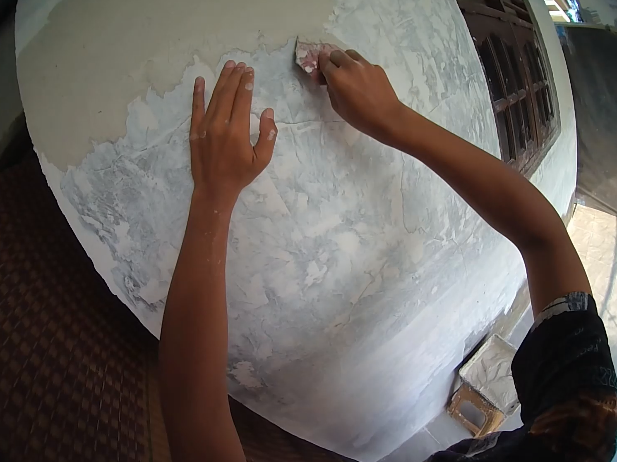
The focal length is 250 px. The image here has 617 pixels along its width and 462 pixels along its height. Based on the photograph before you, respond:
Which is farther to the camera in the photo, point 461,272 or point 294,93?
point 461,272

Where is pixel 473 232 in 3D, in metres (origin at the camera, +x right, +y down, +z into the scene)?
(0.441, 0.004, 0.577)

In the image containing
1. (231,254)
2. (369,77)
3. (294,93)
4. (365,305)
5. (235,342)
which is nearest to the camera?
(369,77)

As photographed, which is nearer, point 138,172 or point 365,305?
point 138,172

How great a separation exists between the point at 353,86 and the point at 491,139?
53.4 cm

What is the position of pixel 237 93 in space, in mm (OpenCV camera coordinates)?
(-76, -146, 235)

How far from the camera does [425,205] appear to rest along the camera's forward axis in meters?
0.469

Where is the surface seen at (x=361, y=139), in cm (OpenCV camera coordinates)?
(8.2, -14.2, 37.3)

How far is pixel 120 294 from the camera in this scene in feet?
0.939

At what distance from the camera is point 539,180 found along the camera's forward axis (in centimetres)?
74.5

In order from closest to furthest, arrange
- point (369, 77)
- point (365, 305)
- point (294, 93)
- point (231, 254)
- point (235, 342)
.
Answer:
point (369, 77) < point (294, 93) < point (231, 254) < point (235, 342) < point (365, 305)

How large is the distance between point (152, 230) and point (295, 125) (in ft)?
0.785

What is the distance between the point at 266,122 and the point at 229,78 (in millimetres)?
72

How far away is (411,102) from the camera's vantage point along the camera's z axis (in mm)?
390

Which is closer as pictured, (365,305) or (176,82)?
(176,82)

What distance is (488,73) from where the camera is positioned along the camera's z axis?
518mm

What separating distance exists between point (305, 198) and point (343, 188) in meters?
0.064

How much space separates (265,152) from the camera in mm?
267

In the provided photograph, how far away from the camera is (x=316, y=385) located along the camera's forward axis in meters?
0.504

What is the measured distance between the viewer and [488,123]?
50.5 centimetres

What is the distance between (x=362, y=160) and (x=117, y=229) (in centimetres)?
37.5

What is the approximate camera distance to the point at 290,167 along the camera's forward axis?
344mm

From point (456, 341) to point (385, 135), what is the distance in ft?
2.816
